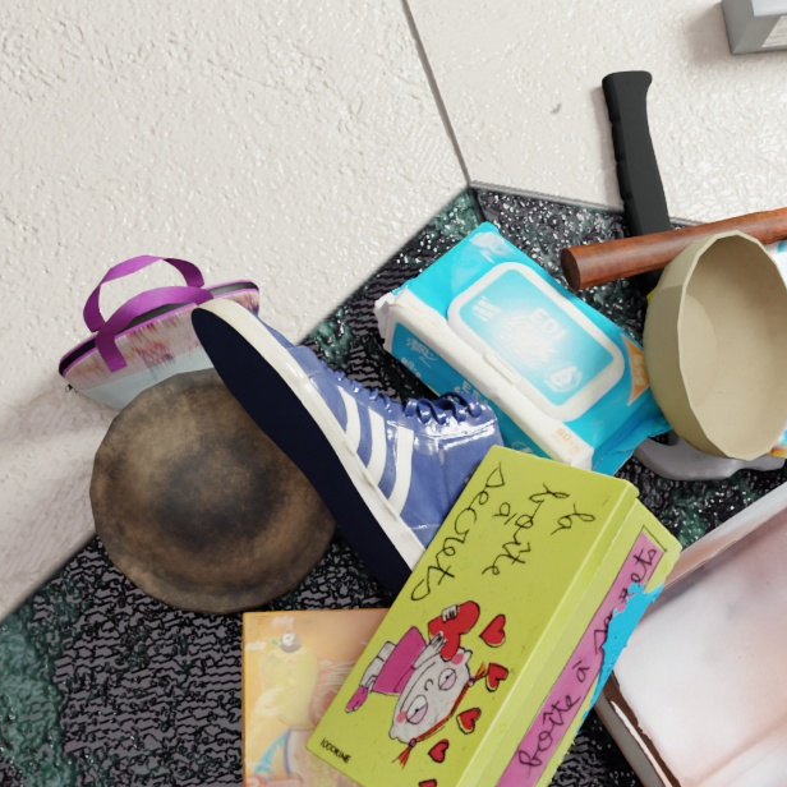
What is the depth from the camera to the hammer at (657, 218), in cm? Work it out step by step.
Opposite edges: (603, 78), (737, 472)
Real size across the line of sight ≈ 31.4 cm
Size in the image = sqrt((737 - 603)^2 + (472 - 78)^2) = 416 px
Focal length ≈ 1170 px
Distance from the camera = focal length * real size / size in the image = 1170 * 31.4 / 416 = 88.3 cm
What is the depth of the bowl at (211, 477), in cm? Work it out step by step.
Opposite edges: (119, 411), (277, 598)
Real size across the line of sight ≈ 16.5 cm
Size in the image = sqrt((277 - 119)^2 + (598 - 411)^2) = 245 px
Distance from the camera = focal length * real size / size in the image = 1170 * 16.5 / 245 = 78.8 cm
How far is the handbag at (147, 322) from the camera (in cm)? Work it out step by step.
Opposite edges: (181, 259), (115, 409)
Real size across the line of sight ≈ 10.5 cm
Size in the image = sqrt((181 - 115)^2 + (409 - 259)^2) = 164 px
Distance from the camera = focal length * real size / size in the image = 1170 * 10.5 / 164 = 74.9 cm
